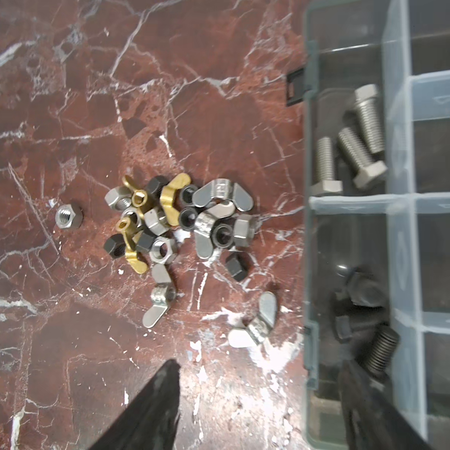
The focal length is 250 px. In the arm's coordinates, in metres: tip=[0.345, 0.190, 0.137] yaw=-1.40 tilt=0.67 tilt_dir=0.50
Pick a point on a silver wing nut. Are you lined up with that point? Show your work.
Silver wing nut: at (223, 194)
Spot straight below the gripper: (296, 314)
Gap right in the image ~ -0.062 m
Gap up in the image ~ 0.098 m
Image right, in the arm's axes = (cos(yaw), sin(yaw)) = (cos(-1.40), sin(-1.40)) = (0.170, -0.985)
Image up, in the arm's axes = (-sin(yaw), cos(yaw)) = (0.985, 0.170)
Move = gap right * image right + gap up * image up = -0.062 * (0.170, -0.985) + 0.098 * (0.985, 0.170) = (0.086, 0.078) m
Goal = tip + move = (0.345, 0.190) + (0.086, 0.078) = (0.431, 0.268) m
Distance to move = sqrt(0.086**2 + 0.078**2) = 0.116 m
Lined up (within 0.02 m)? 0.116 >= 0.02, so no
